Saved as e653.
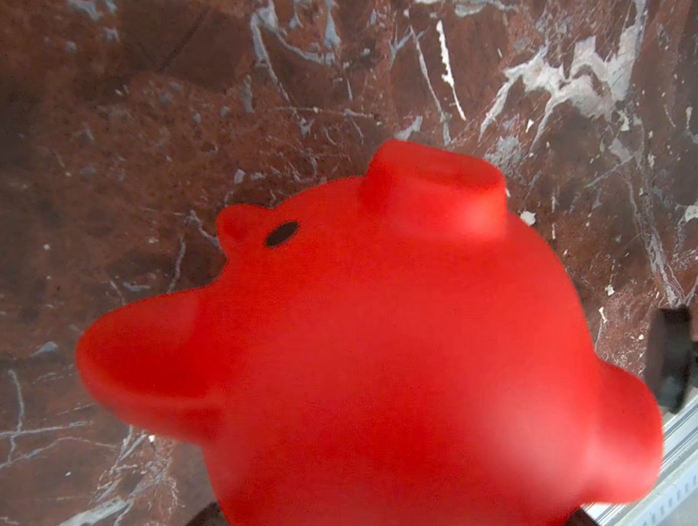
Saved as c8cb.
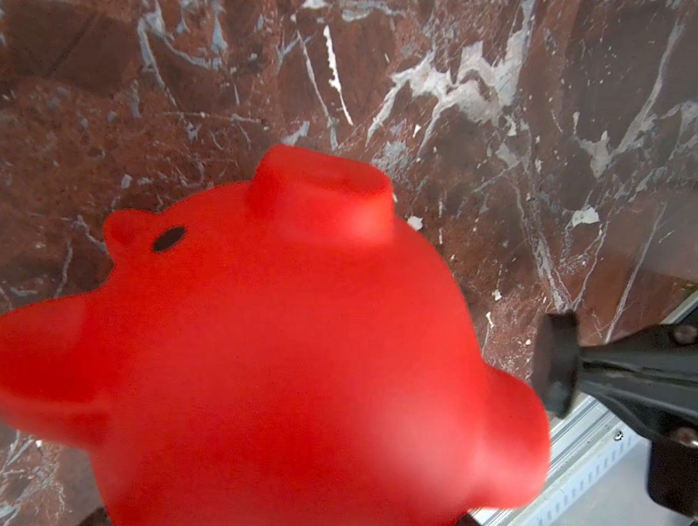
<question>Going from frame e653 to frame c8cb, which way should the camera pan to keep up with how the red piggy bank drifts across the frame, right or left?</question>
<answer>Left.</answer>
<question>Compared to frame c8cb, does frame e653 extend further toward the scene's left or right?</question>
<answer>Left.</answer>
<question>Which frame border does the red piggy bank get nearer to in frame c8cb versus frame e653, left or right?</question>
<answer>Left.</answer>
